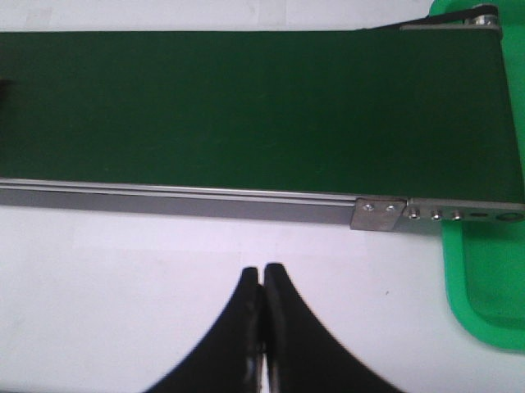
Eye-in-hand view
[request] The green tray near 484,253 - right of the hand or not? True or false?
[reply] true
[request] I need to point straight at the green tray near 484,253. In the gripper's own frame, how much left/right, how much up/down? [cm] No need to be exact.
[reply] right by 18 cm, down by 9 cm
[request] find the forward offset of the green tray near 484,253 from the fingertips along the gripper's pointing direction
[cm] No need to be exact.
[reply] 19 cm
